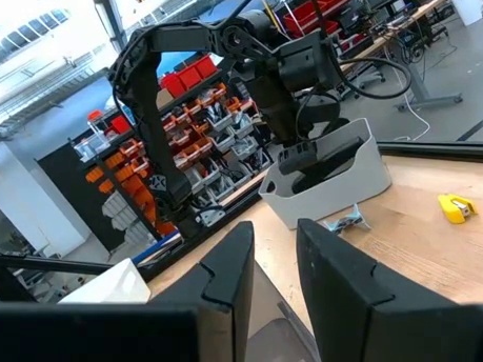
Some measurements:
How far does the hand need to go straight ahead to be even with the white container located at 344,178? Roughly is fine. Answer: Roughly 36 cm.
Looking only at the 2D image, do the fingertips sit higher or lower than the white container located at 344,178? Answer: Lower.
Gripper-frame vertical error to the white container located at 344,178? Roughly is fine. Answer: Down by 12 cm.
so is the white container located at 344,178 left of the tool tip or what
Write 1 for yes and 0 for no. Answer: 0
